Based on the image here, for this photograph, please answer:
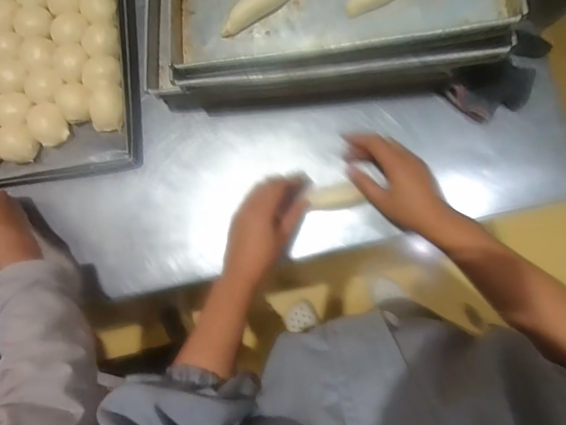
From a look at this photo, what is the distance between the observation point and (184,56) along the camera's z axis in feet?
1.569

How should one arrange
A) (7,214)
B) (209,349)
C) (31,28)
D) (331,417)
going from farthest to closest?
(31,28) → (7,214) → (209,349) → (331,417)

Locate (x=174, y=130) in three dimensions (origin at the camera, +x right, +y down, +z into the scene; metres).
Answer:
(-0.144, -0.109, 0.538)

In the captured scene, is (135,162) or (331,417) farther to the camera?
(135,162)

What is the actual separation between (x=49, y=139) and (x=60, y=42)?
13.1 cm

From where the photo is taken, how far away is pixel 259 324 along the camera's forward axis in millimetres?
1209

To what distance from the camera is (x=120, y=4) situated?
54.7cm

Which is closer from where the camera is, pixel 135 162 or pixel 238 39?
pixel 238 39

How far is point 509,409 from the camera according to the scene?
0.681 ft

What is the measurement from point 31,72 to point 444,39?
0.523m

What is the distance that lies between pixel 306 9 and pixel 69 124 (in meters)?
0.343

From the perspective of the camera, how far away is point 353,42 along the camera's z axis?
445 millimetres

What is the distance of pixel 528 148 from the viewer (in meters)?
0.488

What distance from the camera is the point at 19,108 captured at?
1.774ft

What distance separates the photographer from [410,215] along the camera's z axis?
0.436 metres

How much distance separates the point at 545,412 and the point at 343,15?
414mm

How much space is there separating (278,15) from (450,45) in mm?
196

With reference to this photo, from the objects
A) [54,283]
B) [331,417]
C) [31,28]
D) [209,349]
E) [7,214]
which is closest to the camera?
[331,417]

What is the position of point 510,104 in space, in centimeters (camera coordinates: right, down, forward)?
(28.7, -13.6, 49.1)

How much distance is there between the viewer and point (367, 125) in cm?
52.1

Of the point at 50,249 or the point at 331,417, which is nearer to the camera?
the point at 331,417

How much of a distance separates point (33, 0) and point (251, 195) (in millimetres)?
415

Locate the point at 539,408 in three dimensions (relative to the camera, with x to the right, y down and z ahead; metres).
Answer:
(0.139, 0.106, 0.209)
